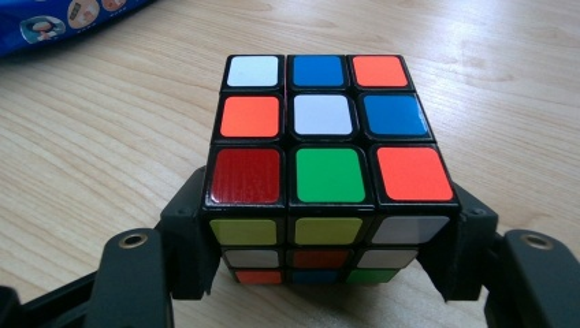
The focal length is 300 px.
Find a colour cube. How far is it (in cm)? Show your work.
Pixel: (328, 193)
Edge pixels: (207, 169), (446, 169)
Size in the image = 446 - 207 = 239 px
Actual size ≈ 5.2 cm
Depth = focal length · actual size / size in the image = 300 · 5.2 / 239 = 6.5 cm
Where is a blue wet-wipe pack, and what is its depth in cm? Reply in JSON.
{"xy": [38, 22], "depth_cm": 16.0}
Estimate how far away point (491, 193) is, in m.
0.132
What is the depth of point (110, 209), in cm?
12.2
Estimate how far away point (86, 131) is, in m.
0.146
